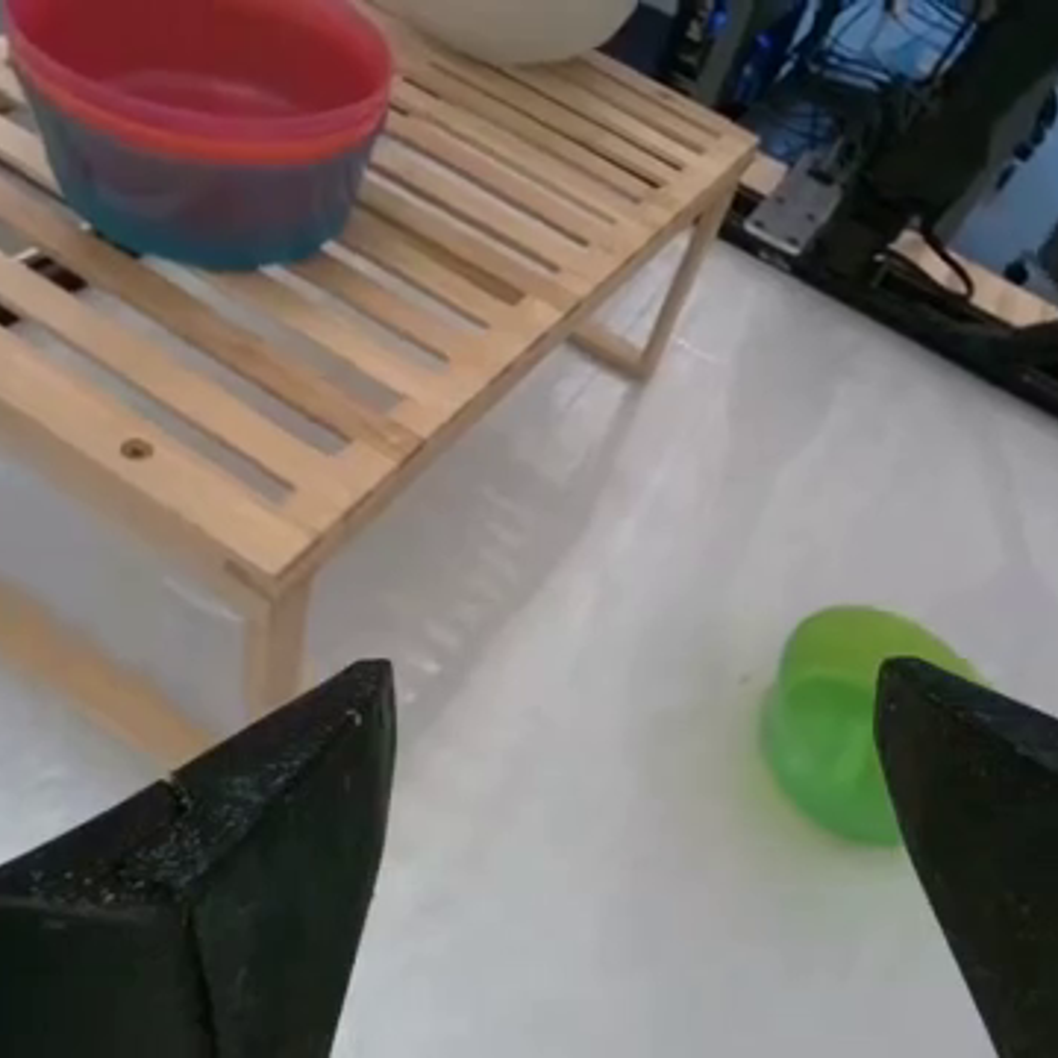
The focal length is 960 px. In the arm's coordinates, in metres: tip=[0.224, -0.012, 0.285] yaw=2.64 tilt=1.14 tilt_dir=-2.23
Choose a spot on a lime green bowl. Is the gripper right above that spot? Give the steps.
Lime green bowl: at (821, 700)
Spot straight below the gripper: below the image
Error right in the image ≈ 0.205 m
Error up in the image ≈ 0.199 m
Image right, in the arm's axes = (cos(yaw), sin(yaw)) = (cos(2.64), sin(2.64)) = (-0.877, 0.481)
Image up, in the arm's axes = (-sin(yaw), cos(yaw)) = (-0.481, -0.877)
Move = error right × image right + error up × image up = 0.205 × (-0.877, 0.481) + 0.199 × (-0.481, -0.877) = (-0.276, -0.076) m
New position = tip + move = (0.224, -0.012) + (-0.276, -0.076) = (-0.052, -0.088) m
Length of the move = √((-0.276)² + (-0.076)²) = 0.286 m
Lined up (within 0.02 m)? 0.286 ≥ 0.02, so no
